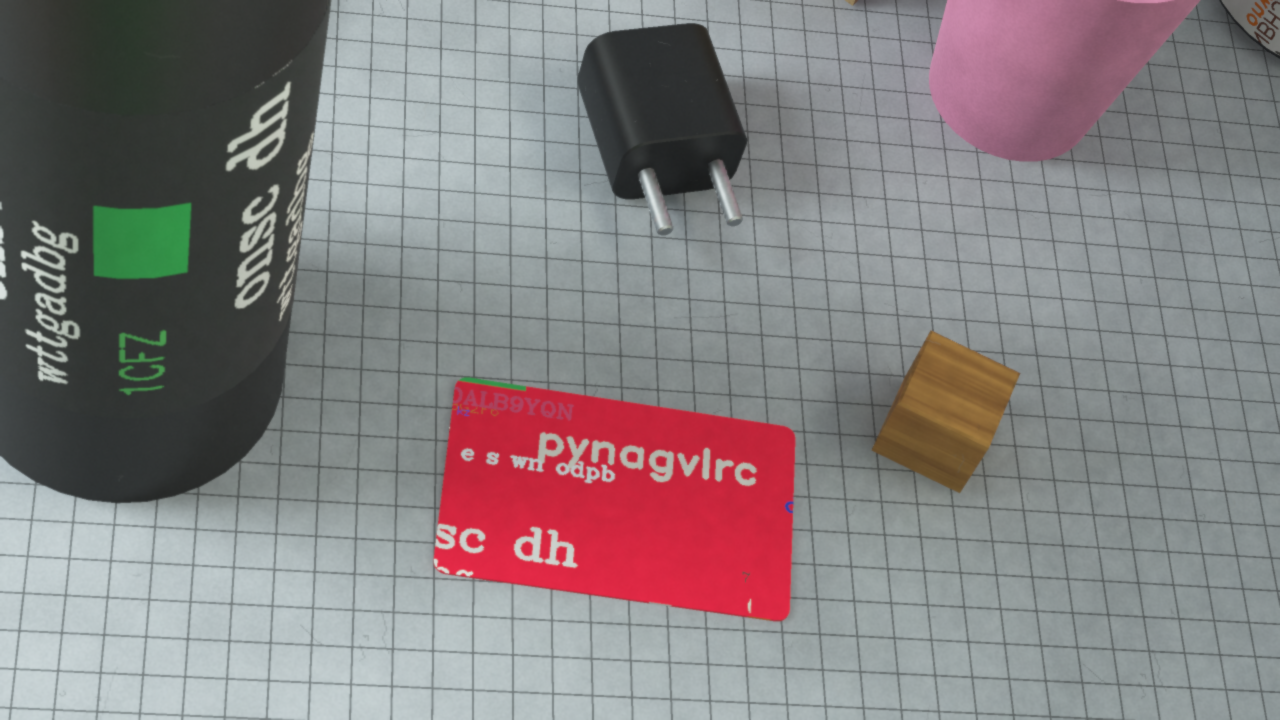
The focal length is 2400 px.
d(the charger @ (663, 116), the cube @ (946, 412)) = 0.106 m
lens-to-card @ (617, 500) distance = 0.580 m
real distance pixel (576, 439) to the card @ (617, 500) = 0.019 m
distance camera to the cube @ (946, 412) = 0.583 m
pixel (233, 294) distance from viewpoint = 0.497 m
